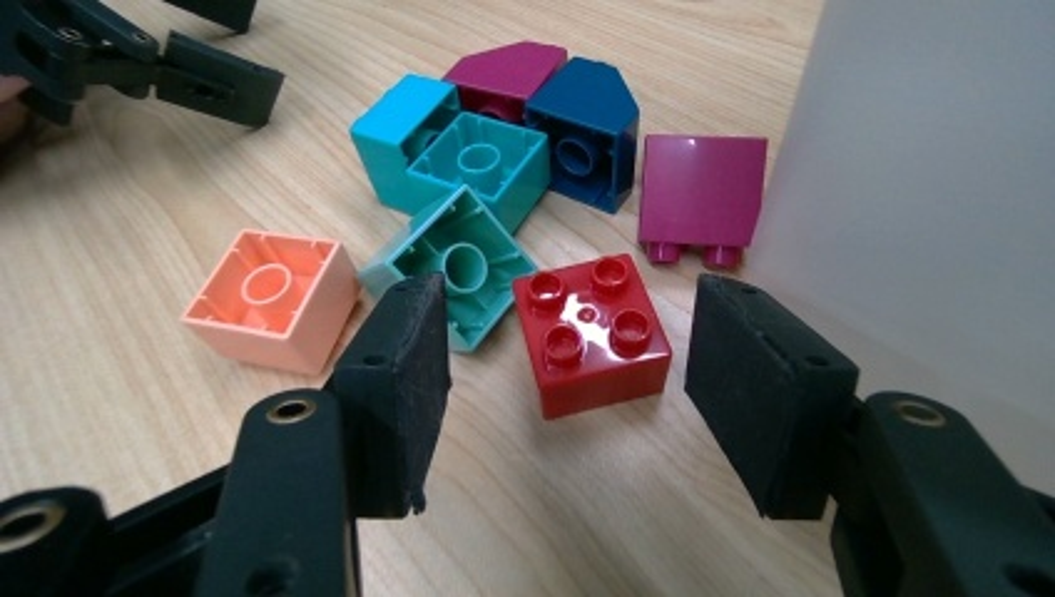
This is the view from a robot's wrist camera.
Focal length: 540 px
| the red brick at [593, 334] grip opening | 3.0 centimeters |
